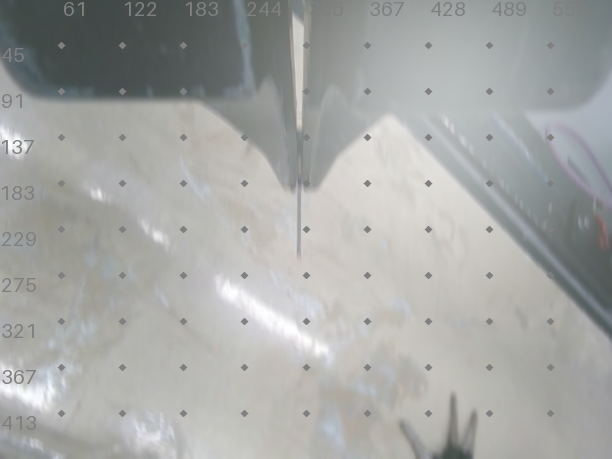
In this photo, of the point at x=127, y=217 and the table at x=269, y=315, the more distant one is the table at x=269, y=315.
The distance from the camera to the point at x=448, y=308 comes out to 0.330 m.
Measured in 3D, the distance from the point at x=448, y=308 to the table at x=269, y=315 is 0.165 m.
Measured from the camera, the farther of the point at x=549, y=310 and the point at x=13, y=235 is the point at x=549, y=310.
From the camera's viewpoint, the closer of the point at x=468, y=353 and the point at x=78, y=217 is the point at x=78, y=217.
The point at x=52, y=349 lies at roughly 0.174 m from the camera.
